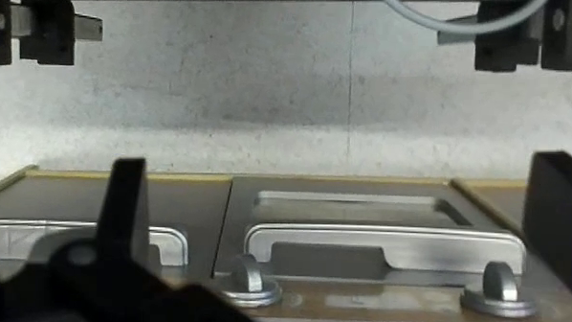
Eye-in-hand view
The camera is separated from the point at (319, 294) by 57.2 cm.
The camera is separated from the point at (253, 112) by 108.4 cm.
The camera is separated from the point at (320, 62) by 107.3 cm.
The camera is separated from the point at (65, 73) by 107.4 cm.
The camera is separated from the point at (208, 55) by 106.8 cm.
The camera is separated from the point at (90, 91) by 107.8 cm.
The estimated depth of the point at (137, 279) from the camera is 10.5 cm.
